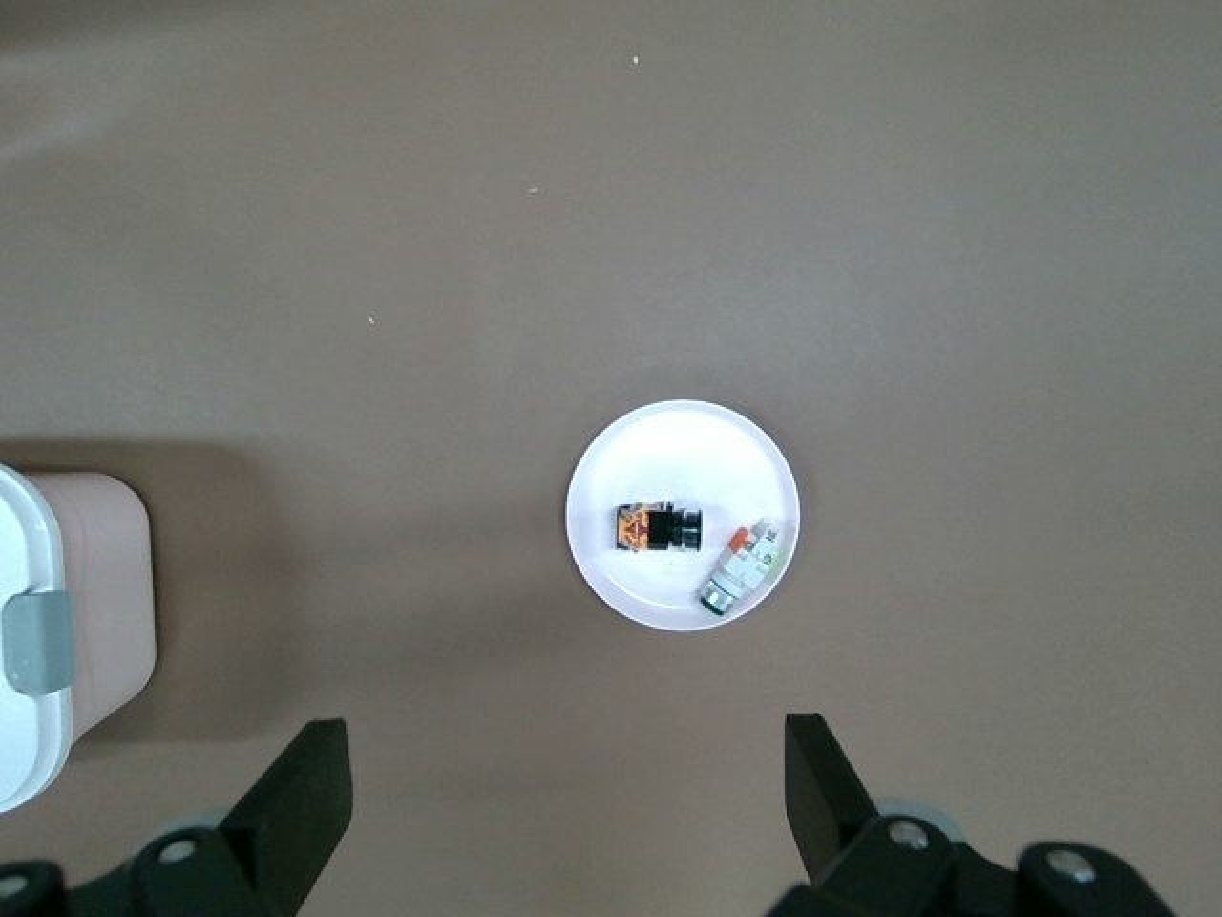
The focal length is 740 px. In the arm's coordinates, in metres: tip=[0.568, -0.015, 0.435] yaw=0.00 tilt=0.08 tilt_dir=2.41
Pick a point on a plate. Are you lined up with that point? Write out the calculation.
Plate: pixel (690, 453)
Spot straight below the gripper: (628, 500)
Error right in the picture ≈ 0.050 m
Error up in the picture ≈ 0.037 m
Picture right, in the arm's axes = (cos(yaw), sin(yaw)) = (cos(0.00), sin(0.00)) = (1.000, 0.000)
Picture up, in the arm's axes = (-sin(yaw), cos(yaw)) = (0.000, 1.000)
Move = error right × picture right + error up × picture up = 0.050 × (1.000, 0.000) + 0.037 × (0.000, 1.000) = (0.050, 0.037) m
New position = tip + move = (0.568, -0.015) + (0.050, 0.037) = (0.618, 0.022) m
Length of the move = √(0.050² + 0.037²) = 0.062 m
Lined up (within 0.02 m)? 0.062 ≥ 0.02, so no
